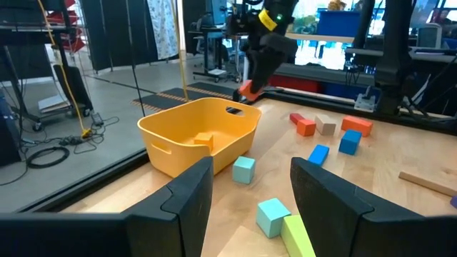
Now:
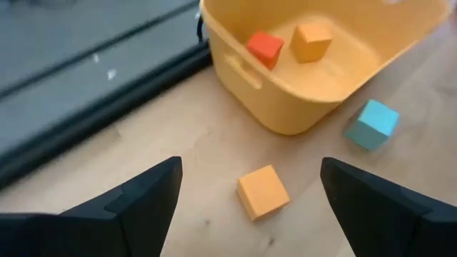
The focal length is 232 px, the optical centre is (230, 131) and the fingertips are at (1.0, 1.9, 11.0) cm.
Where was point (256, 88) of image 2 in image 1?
[169, 153]
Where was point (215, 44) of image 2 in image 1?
[146, 140]
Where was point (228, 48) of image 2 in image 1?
[152, 138]
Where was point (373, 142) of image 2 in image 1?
[247, 177]
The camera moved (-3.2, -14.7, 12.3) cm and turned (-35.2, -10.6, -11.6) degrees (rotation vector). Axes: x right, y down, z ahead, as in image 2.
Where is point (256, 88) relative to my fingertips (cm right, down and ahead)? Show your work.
Match in image 1: (169, 153)
Lens distortion: small
Corrected for the turn = (169, 153) rotated by (35.2, 10.6, 11.6) degrees = (221, -10)
Parallax in y = -10 − 88 = -98 px
Pixels from centre = -10 − 131 = -141 px
Depth = (focal length × move down − pixels from centre × move ahead) / parallax = (232 × (-14.7) − (-141) × 12.3) / (-98) = (-3410.4 − (-1734.3)) / (-98) = -1676.1 / (-98) = 17.1 cm
Right of the camera = (x − centre x) × depth / focal length = (256 − 230) × 17.1 / 232 = 1.9 cm
Down from the camera = (y − centre y) × depth / focal length = (88 − 131) × 17.1 / 232 = -3.2 cm
From the fingertips = (right, down, depth) − fingertips = (1.9, -3.2, 17.1) − (1.0, 1.9, 11.0) = (0.9, -5.1, 6.1) cm
Between the fingers? no
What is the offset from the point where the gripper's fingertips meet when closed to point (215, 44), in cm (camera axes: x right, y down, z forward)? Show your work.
Match in image 1: (146, 140)
Lens distortion: small
Corrected for the turn = (146, 140) rotated by (35.2, 10.6, 11.6) degrees = (197, -32)
Parallax in y = -32 − 44 = -76 px
Pixels from centre = -32 − 131 = -163 px
Depth = (focal length × move down − pixels from centre × move ahead) / parallax = (232 × (-14.7) − (-163) × 12.3) / (-76) = (-3410.4 − (-2004.9)) / (-76) = -1405.5 / (-76) = 18.5 cm
Right of the camera = (x − centre x) × depth / focal length = (215 − 230) × 18.5 / 232 = -1.2 cm
Down from the camera = (y − centre y) × depth / focal length = (44 − 131) × 18.5 / 232 = -6.9 cm
From the fingertips = (right, down, depth) − fingertips = (-1.2, -6.9, 18.5) − (1.0, 1.9, 11.0) = (-2.2, -8.8, 7.5) cm
Between the fingers? no
